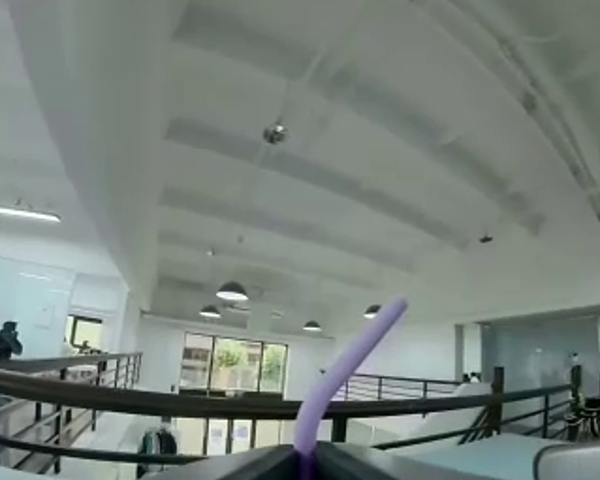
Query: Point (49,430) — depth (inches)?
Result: 57 inches
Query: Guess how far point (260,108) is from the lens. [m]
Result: 3.14 metres
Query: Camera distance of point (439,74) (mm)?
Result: 2426 millimetres
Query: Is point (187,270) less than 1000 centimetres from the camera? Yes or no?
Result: yes
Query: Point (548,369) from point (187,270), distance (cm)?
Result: 870 centimetres
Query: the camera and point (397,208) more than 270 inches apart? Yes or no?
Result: no
